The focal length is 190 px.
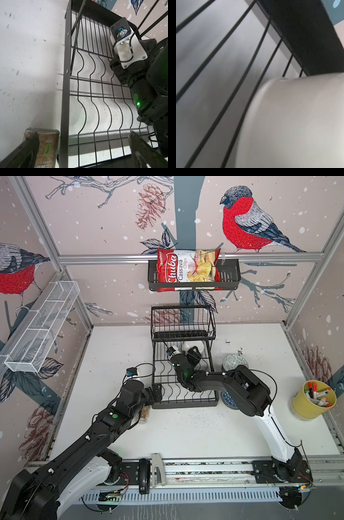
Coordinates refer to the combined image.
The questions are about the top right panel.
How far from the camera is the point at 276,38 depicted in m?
0.181

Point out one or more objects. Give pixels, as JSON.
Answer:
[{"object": "plain white bowl", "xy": [302, 157]}]

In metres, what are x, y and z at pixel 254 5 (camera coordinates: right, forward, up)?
(-0.002, 0.173, 0.060)

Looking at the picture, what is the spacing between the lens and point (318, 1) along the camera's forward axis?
6.16 inches

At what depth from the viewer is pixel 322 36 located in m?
0.171

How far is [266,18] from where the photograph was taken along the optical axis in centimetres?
17.7

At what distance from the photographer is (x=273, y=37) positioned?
17.9cm

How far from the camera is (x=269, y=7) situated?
173mm

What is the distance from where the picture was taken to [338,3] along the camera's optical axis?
0.987 ft

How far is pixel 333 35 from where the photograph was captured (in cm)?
16.8
